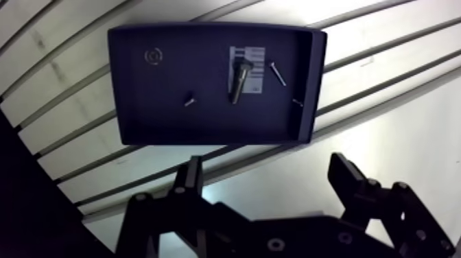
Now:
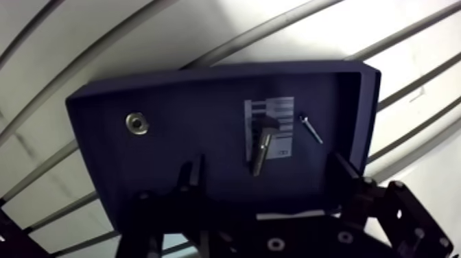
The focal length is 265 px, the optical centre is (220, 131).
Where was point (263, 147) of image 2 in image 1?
[240, 79]
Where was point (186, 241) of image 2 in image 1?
[175, 164]
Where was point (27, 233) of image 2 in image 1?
[37, 159]
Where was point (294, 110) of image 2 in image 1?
[265, 57]
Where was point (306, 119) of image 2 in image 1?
[273, 64]
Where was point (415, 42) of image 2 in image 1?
[364, 21]
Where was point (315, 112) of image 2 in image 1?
[280, 60]
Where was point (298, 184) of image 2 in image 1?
[267, 118]
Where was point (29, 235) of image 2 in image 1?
[38, 160]
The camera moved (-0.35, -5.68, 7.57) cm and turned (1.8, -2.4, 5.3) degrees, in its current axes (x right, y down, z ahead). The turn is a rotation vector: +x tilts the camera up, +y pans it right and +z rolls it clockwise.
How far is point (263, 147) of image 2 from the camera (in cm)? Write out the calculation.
In image 1: (240, 79)
Lens distortion: small
Without the rotation = (240, 79) rotated by (-1.8, 2.4, -5.3) degrees = (247, 85)
Parallax in y = 85 - 147 = -62 px
Pixels from centre = 85 - 131 = -46 px
Depth = (focal length × move down - pixels from centre × move ahead) / parallax = (265 × (-5.68) - (-46) × 7.57) / (-62) = (-1505.2 - (-348.22)) / (-62) = -1156.98 / (-62) = 18.7 cm
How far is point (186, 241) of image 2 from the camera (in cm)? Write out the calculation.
In image 1: (175, 164)
Lens distortion: too large to triangulate
Depth by eye ≈ 25.3 cm
